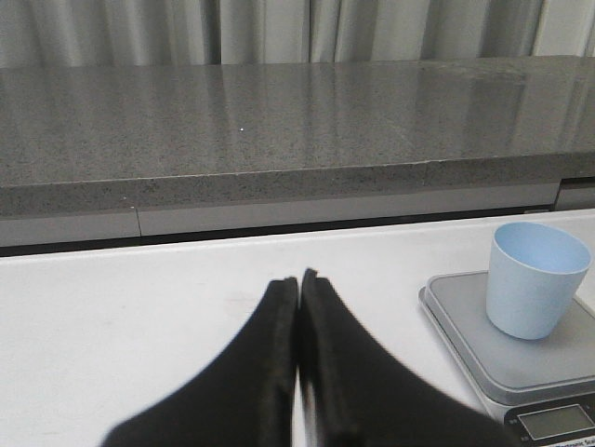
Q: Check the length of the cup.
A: Around 0.100 m
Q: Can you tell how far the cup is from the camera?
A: Around 0.365 m
